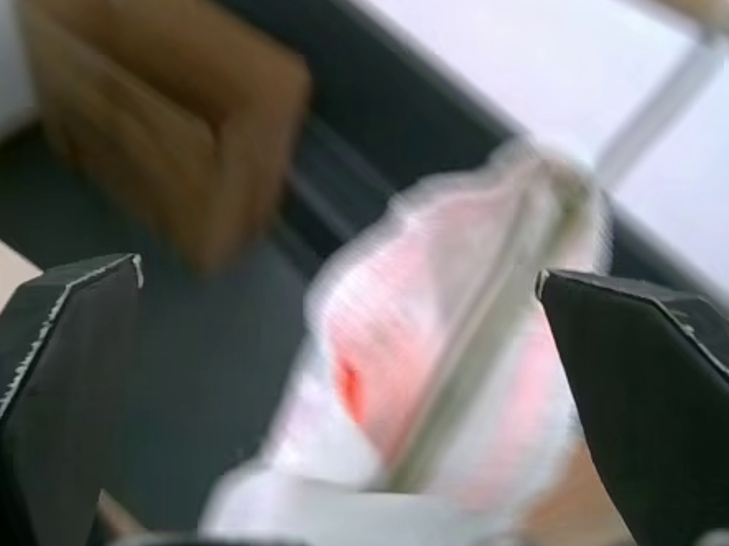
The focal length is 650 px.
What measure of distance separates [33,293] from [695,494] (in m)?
0.078

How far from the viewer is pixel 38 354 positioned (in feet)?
0.210

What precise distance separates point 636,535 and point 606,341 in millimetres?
25

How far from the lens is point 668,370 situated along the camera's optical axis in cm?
7.9

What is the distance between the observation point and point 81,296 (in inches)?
2.98

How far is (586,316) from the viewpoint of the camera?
99 mm

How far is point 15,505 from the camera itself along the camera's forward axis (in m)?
0.059

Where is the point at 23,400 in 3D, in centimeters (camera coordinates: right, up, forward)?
(-3.3, -1.2, 6.0)

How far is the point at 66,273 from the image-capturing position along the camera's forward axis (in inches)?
3.20

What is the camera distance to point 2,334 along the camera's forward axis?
0.218 ft

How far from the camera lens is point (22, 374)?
0.202 ft

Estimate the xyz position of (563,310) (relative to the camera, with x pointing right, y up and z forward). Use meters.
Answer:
(0.031, -0.006, 0.106)

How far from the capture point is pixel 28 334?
0.217ft

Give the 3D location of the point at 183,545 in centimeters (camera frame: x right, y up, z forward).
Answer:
(-1.4, -2.1, 5.0)
